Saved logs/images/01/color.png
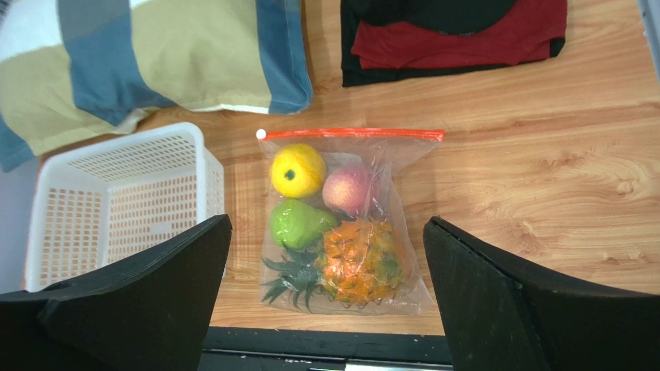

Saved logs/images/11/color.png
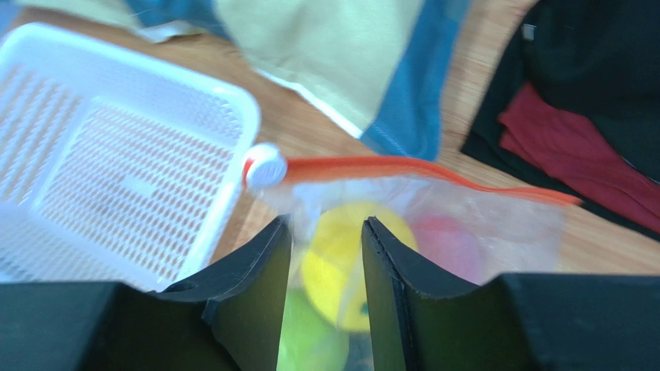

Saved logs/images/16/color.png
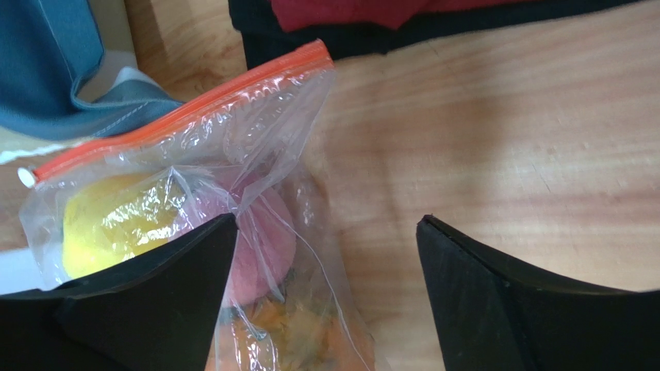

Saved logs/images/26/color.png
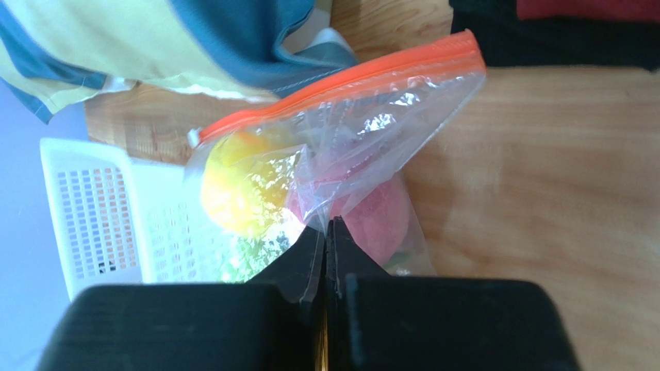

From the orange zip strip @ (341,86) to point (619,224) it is 13.6 centimeters.
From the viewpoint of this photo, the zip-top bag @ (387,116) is 14.0 centimeters away.
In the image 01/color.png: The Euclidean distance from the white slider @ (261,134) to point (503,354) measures 45.6 centimeters.
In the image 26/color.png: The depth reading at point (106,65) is 26.0 centimeters.
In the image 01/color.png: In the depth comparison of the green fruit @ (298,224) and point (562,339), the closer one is point (562,339).
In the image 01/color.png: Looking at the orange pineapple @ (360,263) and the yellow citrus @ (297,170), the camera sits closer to the orange pineapple.
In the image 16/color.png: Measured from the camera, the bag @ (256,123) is 17.3 centimeters away.
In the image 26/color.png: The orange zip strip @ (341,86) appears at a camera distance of 14.4 centimeters.
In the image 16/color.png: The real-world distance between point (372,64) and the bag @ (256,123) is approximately 7.0 centimeters.
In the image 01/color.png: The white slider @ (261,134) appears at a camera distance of 50.0 centimeters.
